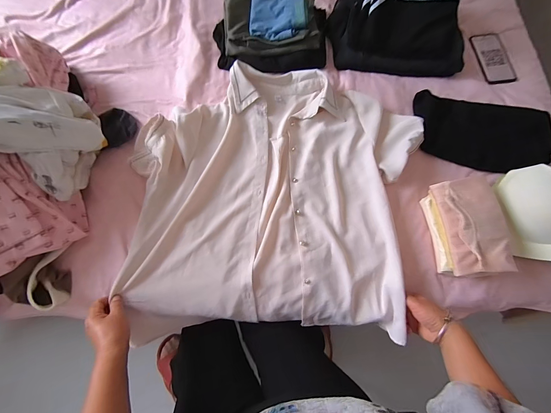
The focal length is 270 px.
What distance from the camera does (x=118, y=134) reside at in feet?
2.02

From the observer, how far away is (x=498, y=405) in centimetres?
33.0

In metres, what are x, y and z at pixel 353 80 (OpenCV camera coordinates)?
(0.203, -0.327, 0.691)

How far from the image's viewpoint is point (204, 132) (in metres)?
0.59

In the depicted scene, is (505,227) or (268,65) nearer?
(505,227)

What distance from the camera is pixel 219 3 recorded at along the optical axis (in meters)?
0.72

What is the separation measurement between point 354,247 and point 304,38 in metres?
0.51

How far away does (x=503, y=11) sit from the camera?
0.79 meters

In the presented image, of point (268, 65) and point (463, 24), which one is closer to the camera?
point (268, 65)

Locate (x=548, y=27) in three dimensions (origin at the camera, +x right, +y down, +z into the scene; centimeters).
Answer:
(132.0, -86.3, 128.3)

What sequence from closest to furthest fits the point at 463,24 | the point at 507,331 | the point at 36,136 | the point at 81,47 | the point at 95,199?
the point at 36,136
the point at 95,199
the point at 81,47
the point at 463,24
the point at 507,331

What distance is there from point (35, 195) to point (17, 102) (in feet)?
0.52

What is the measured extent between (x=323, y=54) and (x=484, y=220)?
1.757 ft

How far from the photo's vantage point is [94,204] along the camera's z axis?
0.57 metres

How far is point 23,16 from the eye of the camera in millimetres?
715

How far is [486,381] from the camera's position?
0.39 metres

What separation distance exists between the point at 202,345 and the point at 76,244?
325 mm

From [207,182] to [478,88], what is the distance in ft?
2.33

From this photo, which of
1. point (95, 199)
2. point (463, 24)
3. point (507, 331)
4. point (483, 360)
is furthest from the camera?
point (507, 331)

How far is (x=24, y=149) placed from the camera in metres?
0.45

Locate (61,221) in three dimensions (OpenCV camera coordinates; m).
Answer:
(-0.402, 0.029, 0.501)

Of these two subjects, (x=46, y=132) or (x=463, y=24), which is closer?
(x=46, y=132)

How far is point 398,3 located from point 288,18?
0.868ft
